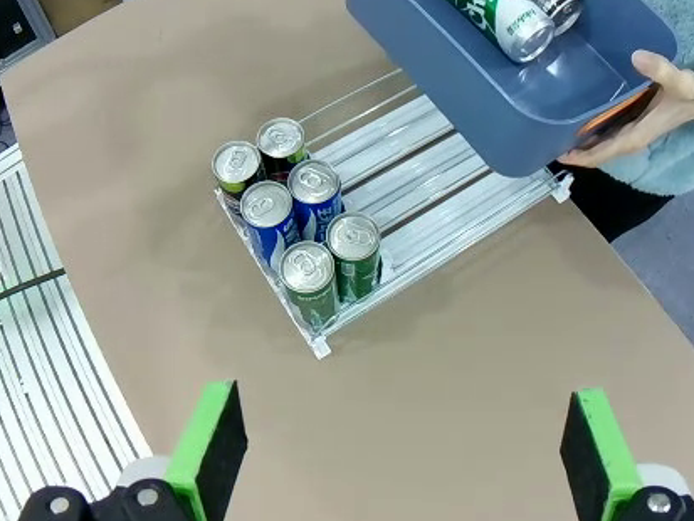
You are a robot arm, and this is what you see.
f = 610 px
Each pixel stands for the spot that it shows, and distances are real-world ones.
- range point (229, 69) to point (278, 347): 416 millimeters
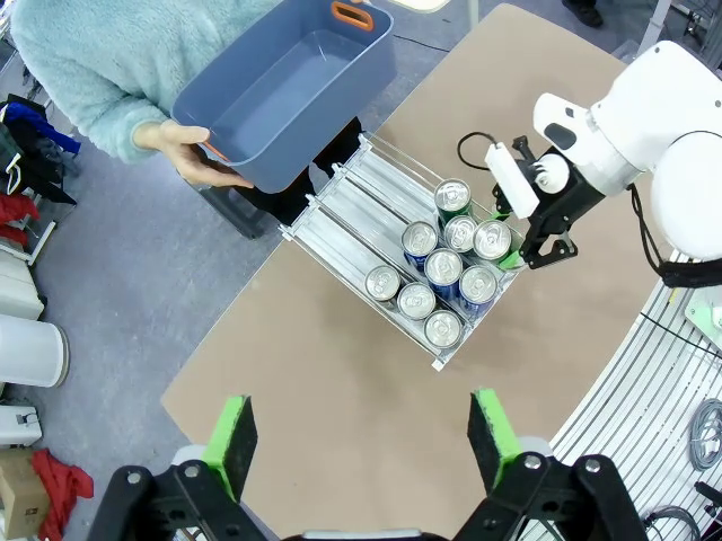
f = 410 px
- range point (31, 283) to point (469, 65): 2710 millimeters
